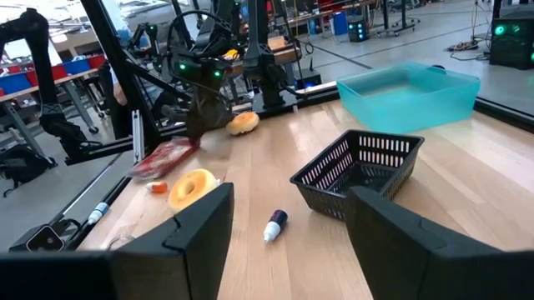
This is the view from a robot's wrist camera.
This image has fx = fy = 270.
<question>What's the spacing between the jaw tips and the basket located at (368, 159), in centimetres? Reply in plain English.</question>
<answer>The distance from the fingertips to the basket located at (368, 159) is 34.1 centimetres.</answer>
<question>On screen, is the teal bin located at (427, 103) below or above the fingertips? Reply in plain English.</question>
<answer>The teal bin located at (427, 103) appears above the fingertips in the image.</answer>
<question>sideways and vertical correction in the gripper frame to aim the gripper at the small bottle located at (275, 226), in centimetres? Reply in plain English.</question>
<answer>In the end effector's frame, pointing the fingers straight at the small bottle located at (275, 226) calls for a shift of 0.1 centimetres right and 15.1 centimetres down.</answer>
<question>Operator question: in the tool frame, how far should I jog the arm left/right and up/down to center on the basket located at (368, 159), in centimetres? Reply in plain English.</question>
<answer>To line the gripper up with the basket located at (368, 159) in its own frame, it should move 14.7 centimetres right and 10.7 centimetres down.</answer>
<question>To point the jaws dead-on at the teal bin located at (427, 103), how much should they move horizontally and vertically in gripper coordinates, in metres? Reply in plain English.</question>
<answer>The alignment correction needed for the teal bin located at (427, 103) in the gripper's own frame is 0.253 metres right and 0.031 metres down.</answer>
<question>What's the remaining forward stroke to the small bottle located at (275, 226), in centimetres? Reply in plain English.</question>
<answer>Only counting the approach direction, the small bottle located at (275, 226) is forward of the fingertip plane by 18.1 centimetres.</answer>
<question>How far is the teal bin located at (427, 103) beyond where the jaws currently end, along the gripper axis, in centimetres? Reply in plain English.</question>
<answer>The forward distance from the fingertips along the gripper's pointing direction to the teal bin located at (427, 103) is 34.2 centimetres.</answer>
